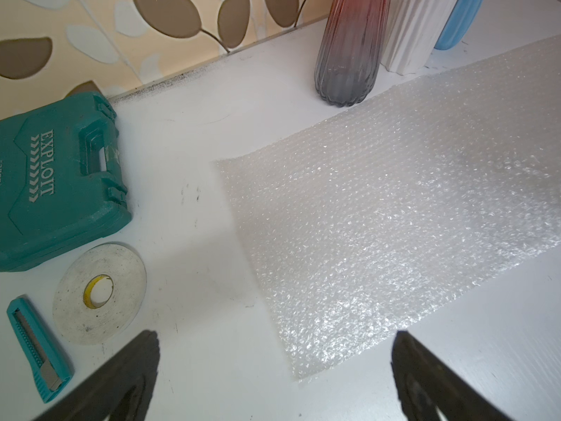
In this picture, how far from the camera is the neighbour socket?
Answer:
This photo doesn't show any neighbour socket.
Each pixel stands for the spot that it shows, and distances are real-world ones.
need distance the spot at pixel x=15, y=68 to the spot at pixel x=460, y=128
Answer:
73.7 cm.
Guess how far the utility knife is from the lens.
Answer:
28.9 cm.
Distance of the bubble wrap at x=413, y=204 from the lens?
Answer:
33.5 cm.
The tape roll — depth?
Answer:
31.4 cm.
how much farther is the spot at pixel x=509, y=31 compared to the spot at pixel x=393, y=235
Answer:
12.6 cm.
